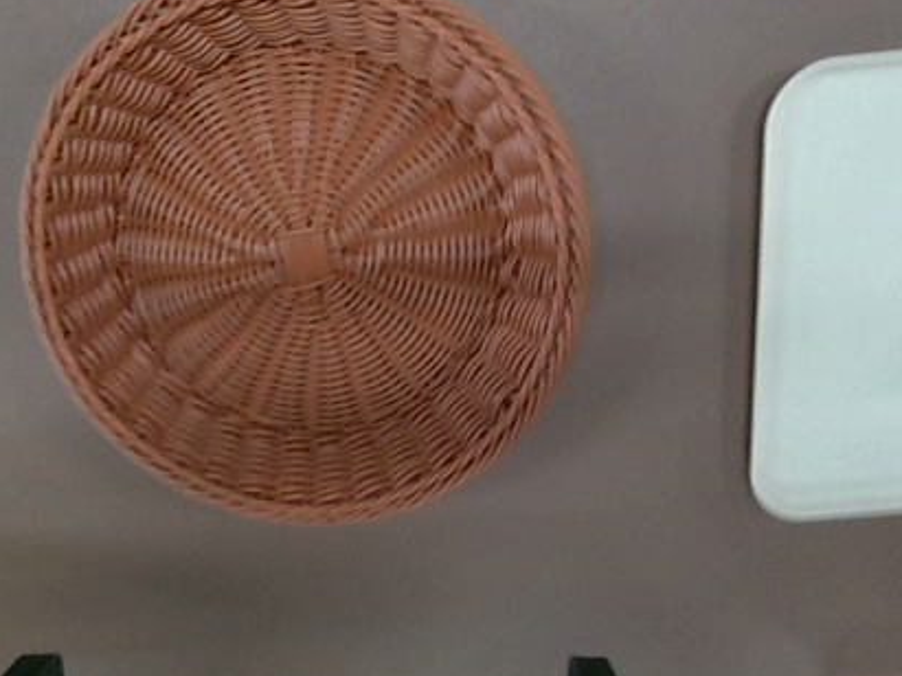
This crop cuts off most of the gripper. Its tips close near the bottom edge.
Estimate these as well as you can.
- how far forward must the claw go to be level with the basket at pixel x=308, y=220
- Around 331 millimetres
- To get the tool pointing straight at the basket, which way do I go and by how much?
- 29 millimetres left and 97 millimetres up
